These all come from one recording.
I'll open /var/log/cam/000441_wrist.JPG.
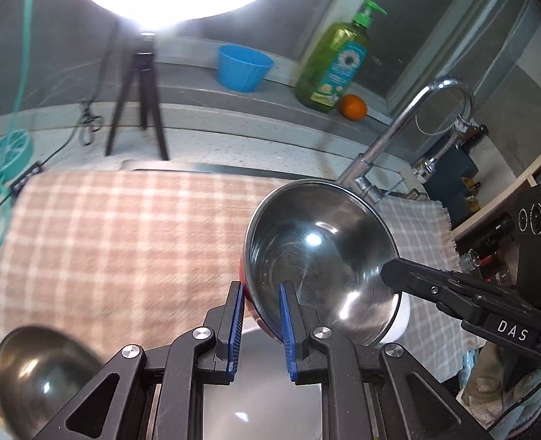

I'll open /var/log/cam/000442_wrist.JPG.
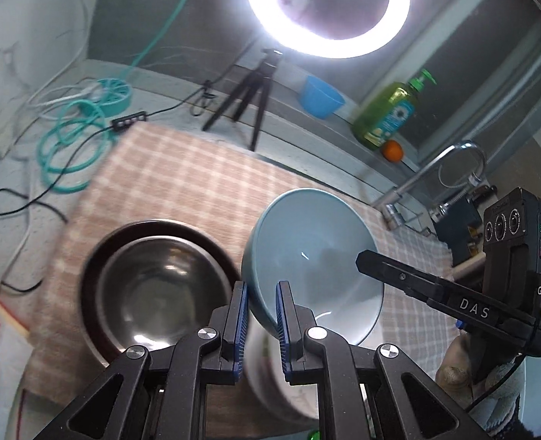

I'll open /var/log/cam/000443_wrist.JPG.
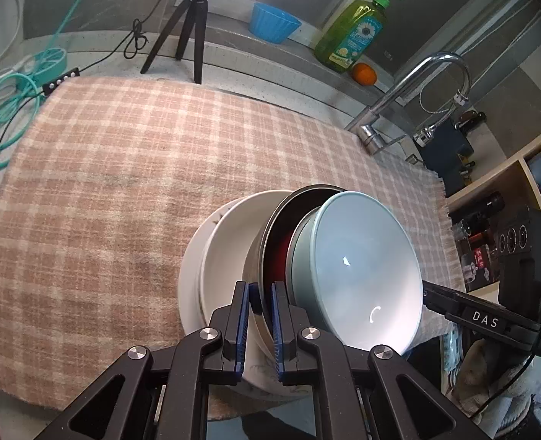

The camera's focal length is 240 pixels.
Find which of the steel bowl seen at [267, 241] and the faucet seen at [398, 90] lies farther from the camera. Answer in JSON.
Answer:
{"answer": "faucet"}
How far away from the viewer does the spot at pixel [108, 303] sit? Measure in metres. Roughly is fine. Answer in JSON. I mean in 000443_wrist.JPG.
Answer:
{"answer_m": 0.15}
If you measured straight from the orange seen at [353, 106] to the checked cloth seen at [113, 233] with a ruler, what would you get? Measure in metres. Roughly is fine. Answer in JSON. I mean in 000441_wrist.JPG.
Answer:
{"answer_m": 0.54}
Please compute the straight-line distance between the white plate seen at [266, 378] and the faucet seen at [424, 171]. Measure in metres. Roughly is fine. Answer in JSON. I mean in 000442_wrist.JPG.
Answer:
{"answer_m": 0.49}
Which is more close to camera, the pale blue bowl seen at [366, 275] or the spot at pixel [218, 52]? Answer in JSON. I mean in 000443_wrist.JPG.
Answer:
{"answer": "pale blue bowl seen at [366, 275]"}
